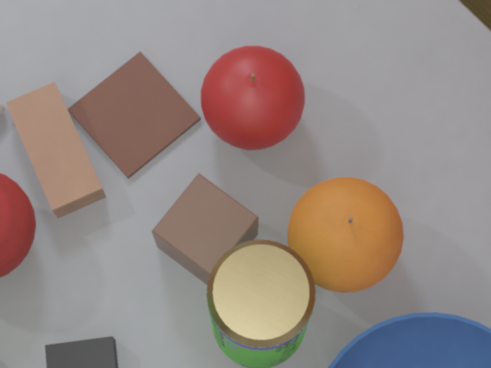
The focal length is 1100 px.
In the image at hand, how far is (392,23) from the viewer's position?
33.08 inches

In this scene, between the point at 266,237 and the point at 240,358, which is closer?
the point at 240,358

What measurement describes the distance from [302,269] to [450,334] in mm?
143

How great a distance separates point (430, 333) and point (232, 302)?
0.164m

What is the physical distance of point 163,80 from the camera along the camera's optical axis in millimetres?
822

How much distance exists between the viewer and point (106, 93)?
0.820m

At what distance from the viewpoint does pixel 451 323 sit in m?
0.738

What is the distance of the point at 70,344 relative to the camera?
754 millimetres

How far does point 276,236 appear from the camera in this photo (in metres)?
0.794

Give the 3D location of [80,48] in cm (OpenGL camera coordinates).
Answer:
(-12.5, 10.3, -83.5)

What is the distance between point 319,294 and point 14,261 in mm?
214

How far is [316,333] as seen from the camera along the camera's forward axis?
0.775m

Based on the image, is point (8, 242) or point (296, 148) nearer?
point (8, 242)

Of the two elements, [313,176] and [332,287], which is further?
[313,176]

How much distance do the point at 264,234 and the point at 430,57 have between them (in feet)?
0.616

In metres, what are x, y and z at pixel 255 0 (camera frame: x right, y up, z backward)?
(0.008, 0.142, -0.846)

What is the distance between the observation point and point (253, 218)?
0.745m
